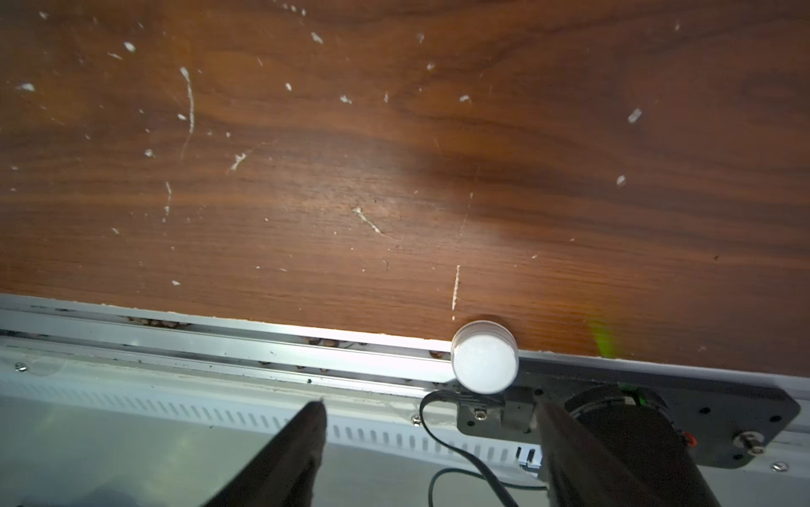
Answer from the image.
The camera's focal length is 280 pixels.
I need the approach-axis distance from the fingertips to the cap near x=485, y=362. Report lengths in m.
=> 0.063 metres
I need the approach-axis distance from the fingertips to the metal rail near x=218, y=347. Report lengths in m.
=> 0.096 metres
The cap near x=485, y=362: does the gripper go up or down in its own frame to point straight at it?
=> down
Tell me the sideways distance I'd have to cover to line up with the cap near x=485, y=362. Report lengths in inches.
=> 1.5 inches to the right
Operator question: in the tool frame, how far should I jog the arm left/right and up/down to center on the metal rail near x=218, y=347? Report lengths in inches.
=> 5.9 inches to the left, then 2.5 inches down
